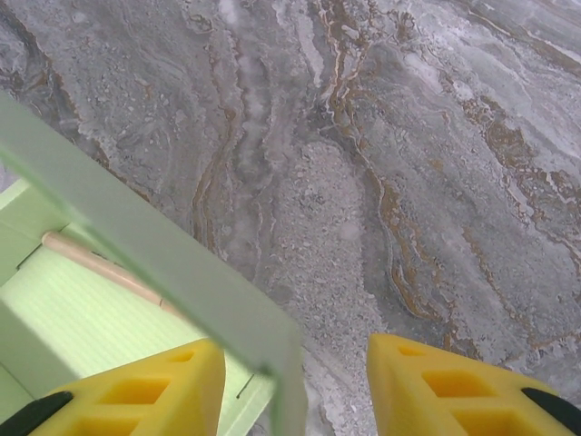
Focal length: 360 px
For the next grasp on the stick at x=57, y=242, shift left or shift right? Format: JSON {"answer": "left"}
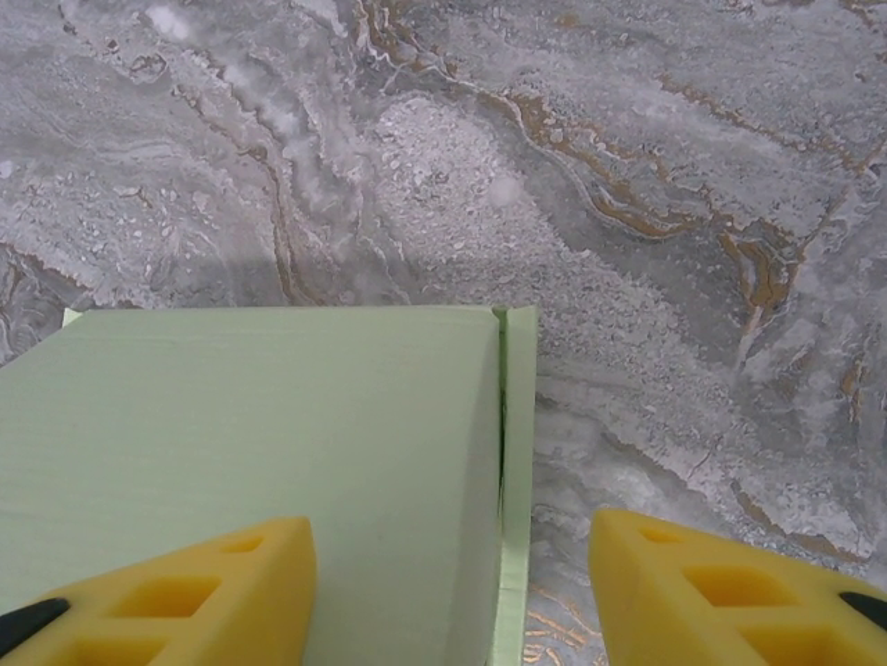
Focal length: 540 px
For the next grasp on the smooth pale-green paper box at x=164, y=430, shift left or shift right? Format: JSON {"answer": "left"}
